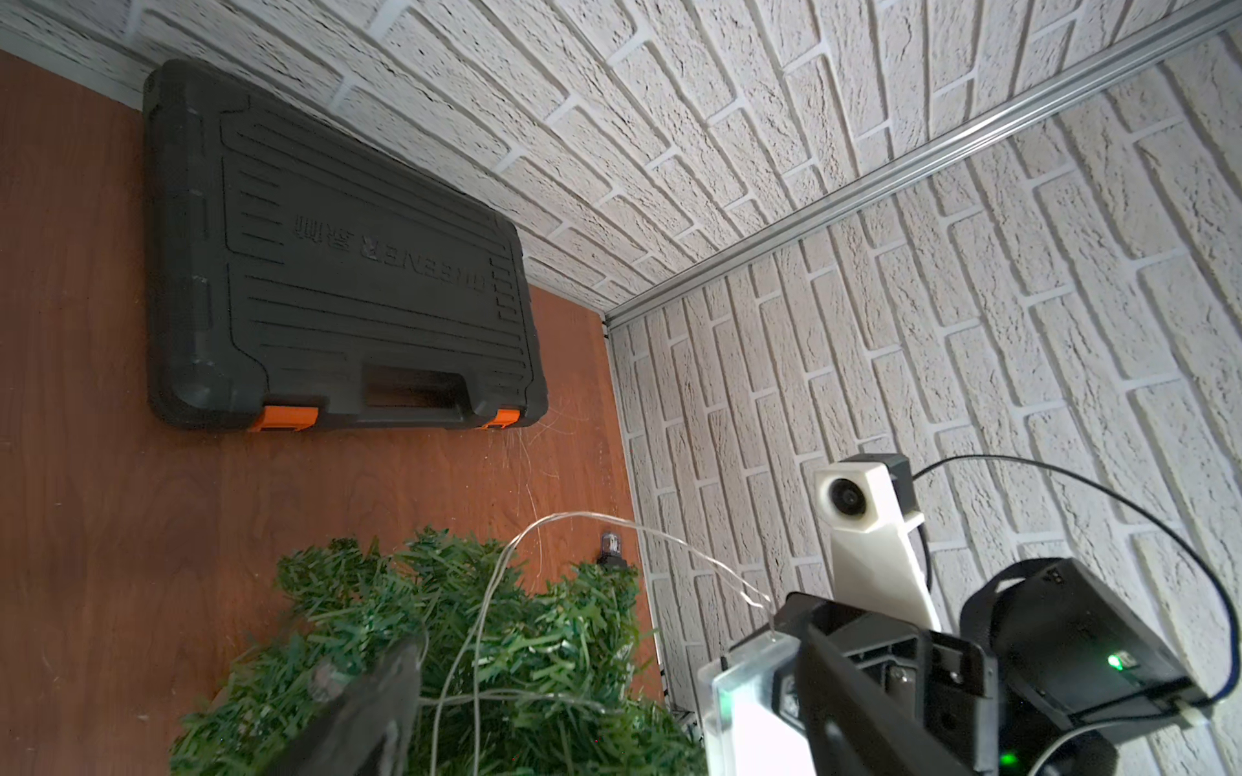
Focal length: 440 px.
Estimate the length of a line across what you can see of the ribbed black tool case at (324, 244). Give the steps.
Physical size ≈ 36.1 cm
Edge pixels: (148, 245), (518, 243)
Size in pixels = √((518 − 148)² + (245 − 243)²) = 370 px
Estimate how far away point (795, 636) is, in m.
0.23
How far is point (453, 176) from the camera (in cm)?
53.5
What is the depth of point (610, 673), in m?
0.19
